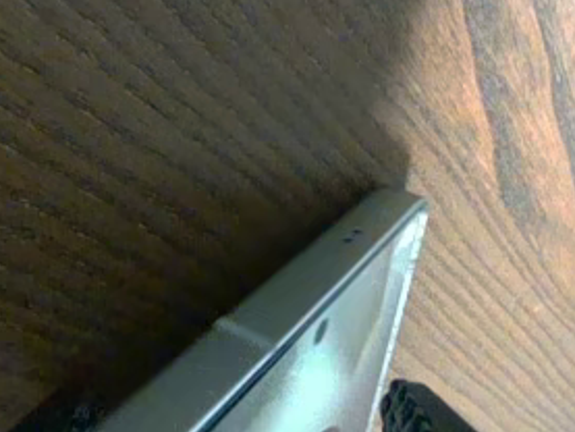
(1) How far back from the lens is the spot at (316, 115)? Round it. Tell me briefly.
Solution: Roughly 10 cm from the viewpoint.
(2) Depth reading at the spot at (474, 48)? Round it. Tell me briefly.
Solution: Close to 12 cm.
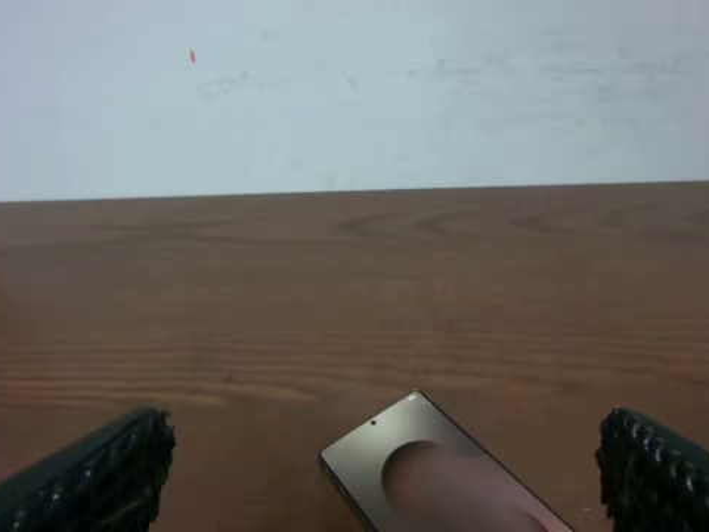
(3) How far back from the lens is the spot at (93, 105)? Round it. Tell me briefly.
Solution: Roughly 58 cm from the viewpoint.
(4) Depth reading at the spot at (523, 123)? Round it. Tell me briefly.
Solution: Close to 56 cm.
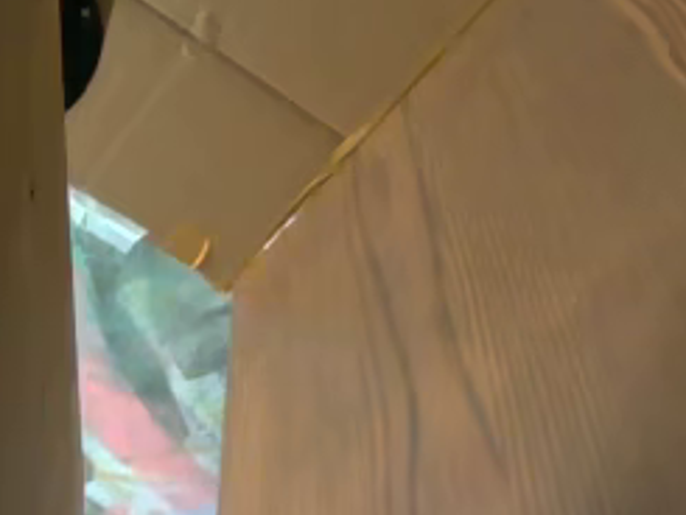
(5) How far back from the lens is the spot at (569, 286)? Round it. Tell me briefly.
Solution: Roughly 50 cm from the viewpoint.
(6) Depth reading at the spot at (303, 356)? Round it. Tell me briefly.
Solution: Close to 72 cm.
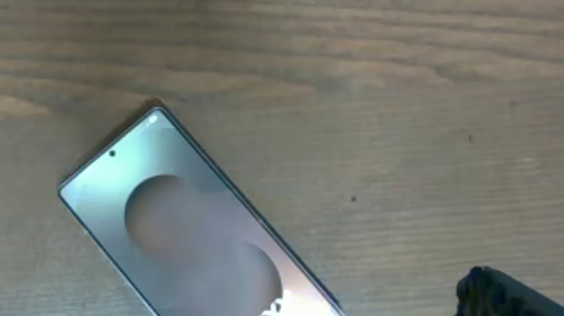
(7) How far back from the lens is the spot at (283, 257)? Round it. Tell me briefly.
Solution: Roughly 33 cm from the viewpoint.
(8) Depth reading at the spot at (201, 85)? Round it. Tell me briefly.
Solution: Close to 34 cm.
